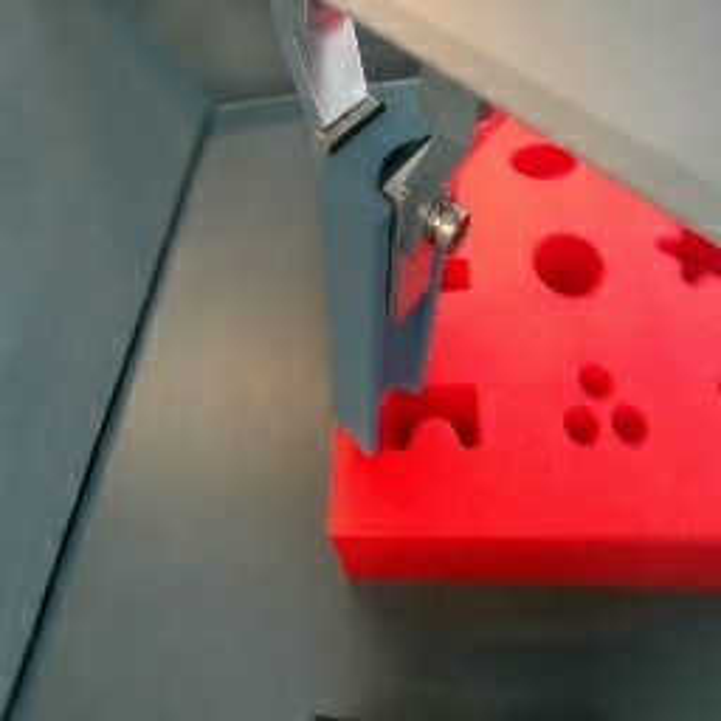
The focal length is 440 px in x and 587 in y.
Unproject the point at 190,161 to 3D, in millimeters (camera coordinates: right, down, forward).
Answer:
(-152, -140, 410)

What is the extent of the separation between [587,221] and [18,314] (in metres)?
0.35

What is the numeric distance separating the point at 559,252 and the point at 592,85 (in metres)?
0.21

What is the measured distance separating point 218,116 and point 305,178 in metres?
0.14

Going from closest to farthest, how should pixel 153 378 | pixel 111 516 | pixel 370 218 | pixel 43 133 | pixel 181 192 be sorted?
1. pixel 370 218
2. pixel 111 516
3. pixel 153 378
4. pixel 43 133
5. pixel 181 192

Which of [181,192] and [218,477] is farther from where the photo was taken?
[181,192]

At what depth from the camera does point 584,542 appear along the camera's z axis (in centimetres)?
17.7

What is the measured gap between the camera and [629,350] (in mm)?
207

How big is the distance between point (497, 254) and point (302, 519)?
6.08 inches

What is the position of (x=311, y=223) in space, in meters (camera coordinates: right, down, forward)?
(-0.033, -0.082, 0.352)

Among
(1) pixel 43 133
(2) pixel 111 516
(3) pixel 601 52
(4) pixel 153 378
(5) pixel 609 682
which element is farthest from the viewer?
(1) pixel 43 133

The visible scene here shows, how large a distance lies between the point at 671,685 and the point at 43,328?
1.217 ft

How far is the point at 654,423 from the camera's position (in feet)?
0.62

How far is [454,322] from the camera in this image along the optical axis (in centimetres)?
22.8

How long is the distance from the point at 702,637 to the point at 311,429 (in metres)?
0.20

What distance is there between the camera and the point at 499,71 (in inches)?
2.73

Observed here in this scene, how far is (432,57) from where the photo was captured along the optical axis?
7.6cm

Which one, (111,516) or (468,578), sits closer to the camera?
(468,578)

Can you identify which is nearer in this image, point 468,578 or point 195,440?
point 468,578

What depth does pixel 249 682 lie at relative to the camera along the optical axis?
21.0 cm

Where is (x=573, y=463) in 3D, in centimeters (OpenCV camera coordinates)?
(9.4, 3.3, 18.7)

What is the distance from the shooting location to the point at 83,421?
277 mm

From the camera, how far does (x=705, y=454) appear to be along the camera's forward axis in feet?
0.59
